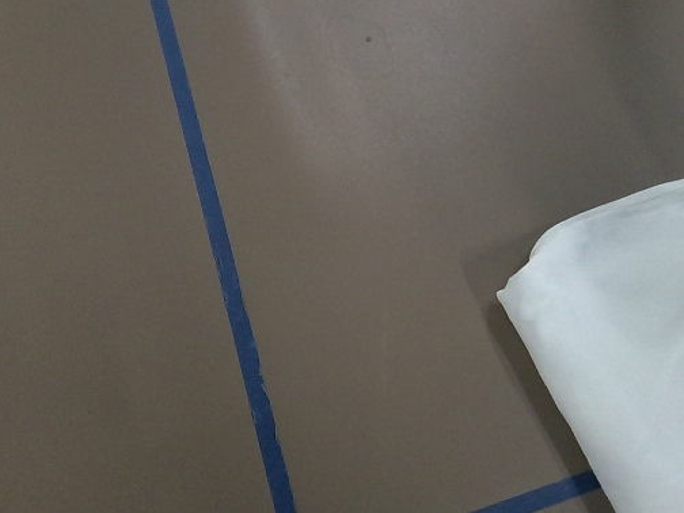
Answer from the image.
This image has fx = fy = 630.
Prompt: Between the point at (481, 103) and the point at (534, 413), what's the distance in millimeters?
Response: 189 millimetres

Prompt: Answer this for the image: the point at (413, 490) closer to the camera than the point at (407, 86)? Yes or no?
Response: yes

Prompt: What's the z-distance of the point at (422, 187) from the camera in millimeters?
Response: 371 millimetres

